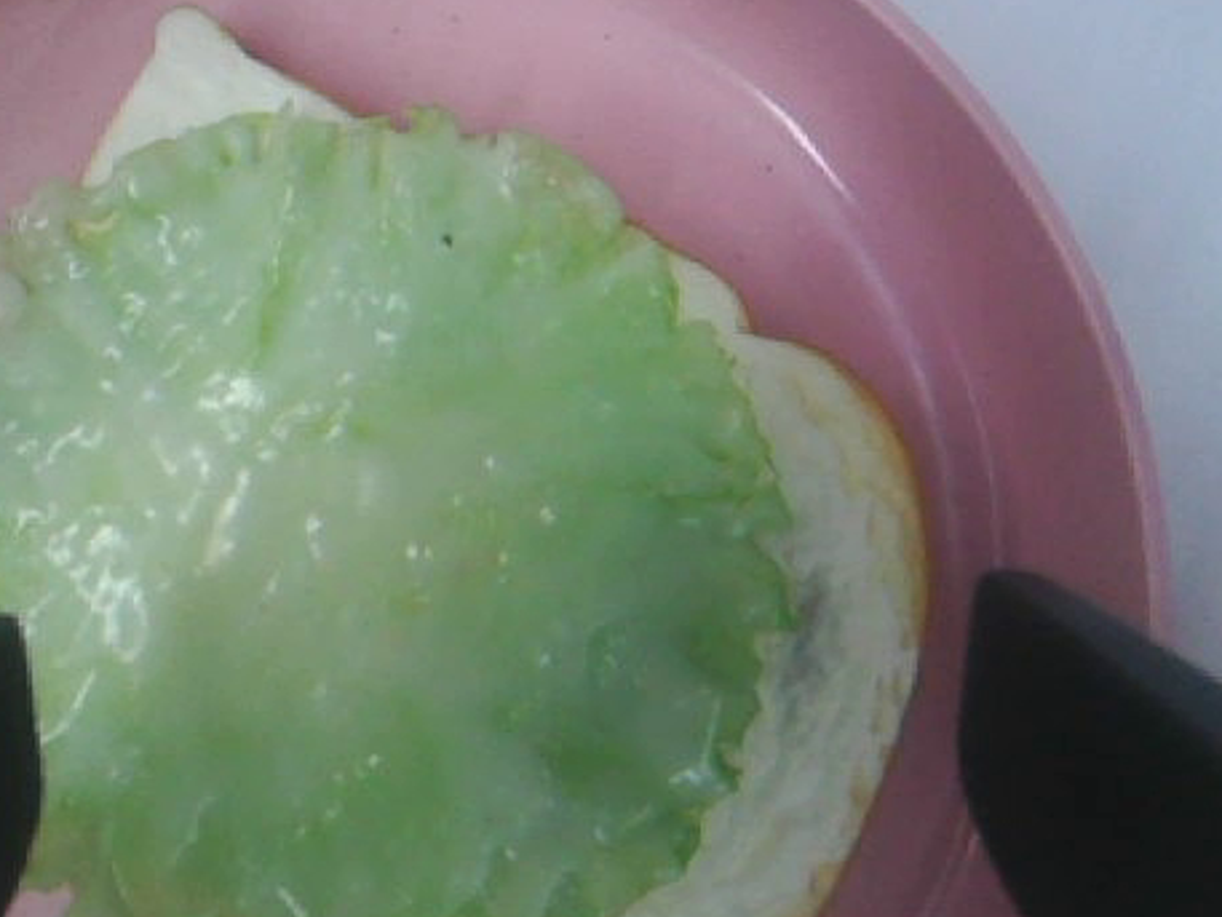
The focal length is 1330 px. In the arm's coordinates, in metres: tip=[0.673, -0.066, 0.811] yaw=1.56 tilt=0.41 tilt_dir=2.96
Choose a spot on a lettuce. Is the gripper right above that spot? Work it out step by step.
Lettuce: at (354, 477)
Spot straight below the gripper: (441, 603)
Error right in the picture ≈ -0.011 m
Error up in the picture ≈ 0.016 m
Picture right, in the arm's axes = (cos(yaw), sin(yaw)) = (cos(1.56), sin(1.56)) = (0.011, 1.000)
Picture up, in the arm's axes = (-sin(yaw), cos(yaw)) = (-1.000, 0.011)
Move = error right × picture right + error up × picture up = -0.011 × (0.011, 1.000) + 0.016 × (-1.000, 0.011) = (-0.016, -0.011) m
Target = tip + move = (0.673, -0.066) + (-0.016, -0.011) = (0.657, -0.077) m
Distance to move = √((-0.016)² + (-0.011)²) = 0.019 m
Lined up (within 0.02 m)? 0.019 < 0.02, so yes
